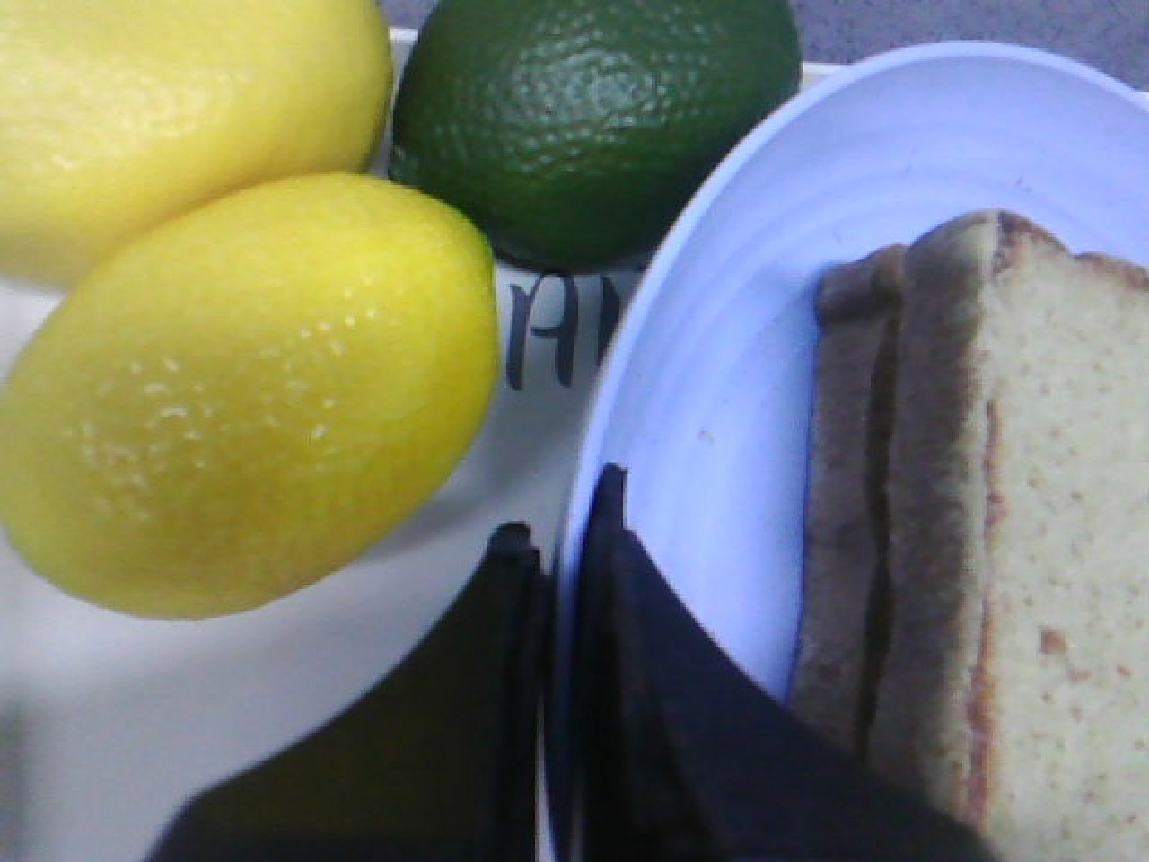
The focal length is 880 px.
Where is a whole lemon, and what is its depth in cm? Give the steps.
Pixel: (254, 390)
Opposite edges: (165, 223), (336, 566)
Apparent size = √((336 - 165)² + (566 - 223)²) = 383 px
Real size ≈ 5.5 cm
Depth = focal length · real size / apparent size = 880 · 5.5 / 383 = 12.6 cm
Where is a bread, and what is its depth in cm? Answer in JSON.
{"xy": [1011, 717], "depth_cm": 13.0}
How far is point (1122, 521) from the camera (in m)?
0.147
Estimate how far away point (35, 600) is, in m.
0.145
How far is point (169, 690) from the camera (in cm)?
14.6
